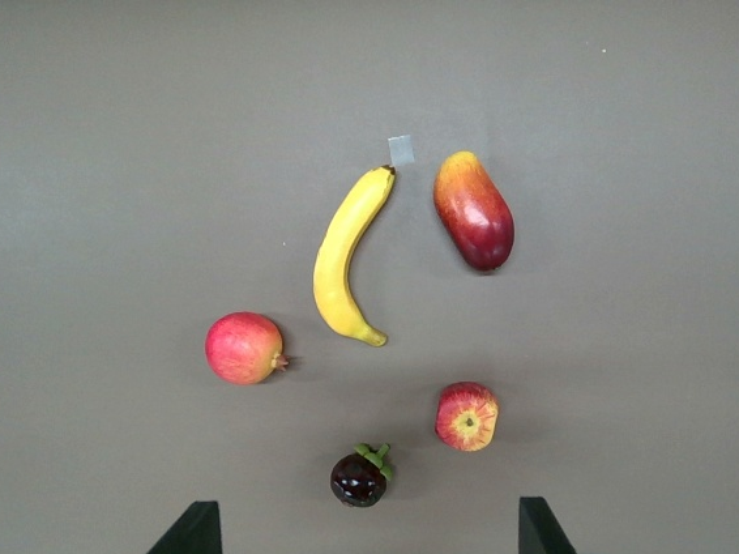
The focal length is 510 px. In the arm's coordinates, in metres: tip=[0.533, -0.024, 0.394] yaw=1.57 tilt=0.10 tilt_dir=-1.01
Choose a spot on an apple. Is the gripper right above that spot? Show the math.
Apple: pixel (469, 416)
Spot straight below the gripper: (425, 325)
Error right in the picture ~ 0.046 m
Error up in the picture ~ -0.083 m
Picture right, in the arm's axes = (cos(yaw), sin(yaw)) = (cos(1.57), sin(1.57)) = (0.001, 1.000)
Picture up, in the arm's axes = (-sin(yaw), cos(yaw)) = (-1.000, 0.001)
Move = error right * picture right + error up * picture up = 0.046 * (0.001, 1.000) + (-0.083) * (-1.000, 0.001) = (0.083, 0.046) m
New position = tip + move = (0.533, -0.024) + (0.083, 0.046) = (0.616, 0.022) m
Distance to move = sqrt(0.083**2 + 0.046**2) = 0.095 m
Lined up (within 0.02 m)? 0.095 >= 0.02, so no
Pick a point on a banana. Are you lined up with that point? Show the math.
Banana: pixel (345, 254)
Spot straight below the gripper: (425, 325)
Error right in the picture ~ -0.079 m
Error up in the picture ~ 0.080 m
Picture right, in the arm's axes = (cos(yaw), sin(yaw)) = (cos(1.57), sin(1.57)) = (0.001, 1.000)
Picture up, in the arm's axes = (-sin(yaw), cos(yaw)) = (-1.000, 0.001)
Move = error right * picture right + error up * picture up = -0.079 * (0.001, 1.000) + 0.080 * (-1.000, 0.001) = (-0.080, -0.079) m
New position = tip + move = (0.533, -0.024) + (-0.080, -0.079) = (0.453, -0.103) m
Distance to move = sqrt((-0.080)**2 + (-0.079)**2) = 0.112 m
Lined up (within 0.02 m)? 0.112 >= 0.02, so no
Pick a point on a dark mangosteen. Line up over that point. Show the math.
Dark mangosteen: pixel (361, 476)
Spot straight below the gripper: (425, 325)
Error right in the picture ~ -0.068 m
Error up in the picture ~ -0.154 m
Picture right, in the arm's axes = (cos(yaw), sin(yaw)) = (cos(1.57), sin(1.57)) = (0.001, 1.000)
Picture up, in the arm's axes = (-sin(yaw), cos(yaw)) = (-1.000, 0.001)
Move = error right * picture right + error up * picture up = -0.068 * (0.001, 1.000) + (-0.154) * (-1.000, 0.001) = (0.154, -0.068) m
New position = tip + move = (0.533, -0.024) + (0.154, -0.068) = (0.687, -0.092) m
Distance to move = sqrt(0.154**2 + (-0.068)**2) = 0.168 m
Lined up before moving (within 0.02 m)? 0.168 >= 0.02, so no
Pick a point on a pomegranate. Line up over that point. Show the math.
Pomegranate: pixel (244, 348)
Spot straight below the gripper: (425, 325)
Error right in the picture ~ -0.179 m
Error up in the picture ~ -0.012 m
Picture right, in the arm's axes = (cos(yaw), sin(yaw)) = (cos(1.57), sin(1.57)) = (0.001, 1.000)
Picture up, in the arm's axes = (-sin(yaw), cos(yaw)) = (-1.000, 0.001)
Move = error right * picture right + error up * picture up = -0.179 * (0.001, 1.000) + (-0.012) * (-1.000, 0.001) = (0.012, -0.179) m
New position = tip + move = (0.533, -0.024) + (0.012, -0.179) = (0.545, -0.203) m
Distance to move = sqrt(0.012**2 + (-0.179)**2) = 0.179 m
Lined up before moving (within 0.02 m)? 0.179 >= 0.02, so no
